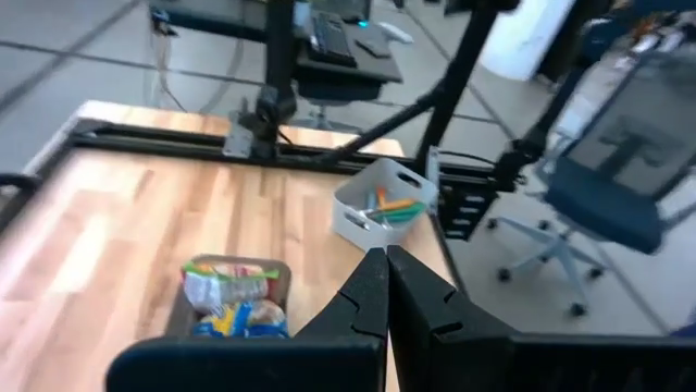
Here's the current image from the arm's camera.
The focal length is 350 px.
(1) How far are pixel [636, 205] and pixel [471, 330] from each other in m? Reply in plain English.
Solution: From pixel [636, 205] to pixel [471, 330] it is 2.10 m.
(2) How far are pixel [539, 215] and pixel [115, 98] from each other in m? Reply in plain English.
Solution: From pixel [539, 215] to pixel [115, 98] it is 2.90 m.
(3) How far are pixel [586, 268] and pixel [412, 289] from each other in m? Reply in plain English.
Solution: From pixel [586, 268] to pixel [412, 289] it is 2.42 m.
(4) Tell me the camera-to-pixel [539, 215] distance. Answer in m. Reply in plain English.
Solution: The depth of pixel [539, 215] is 2.31 m.
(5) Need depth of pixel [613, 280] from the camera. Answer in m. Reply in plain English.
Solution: Measured from the camera, pixel [613, 280] is 2.01 m away.
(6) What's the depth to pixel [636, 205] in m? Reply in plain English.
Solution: Pixel [636, 205] has a depth from the camera of 1.67 m.
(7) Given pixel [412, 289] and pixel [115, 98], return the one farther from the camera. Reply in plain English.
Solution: In terms of distance to the camera, between pixel [412, 289] and pixel [115, 98] the larger belongs to pixel [115, 98].
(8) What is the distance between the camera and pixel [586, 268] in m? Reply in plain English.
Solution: The depth of pixel [586, 268] is 2.04 m.
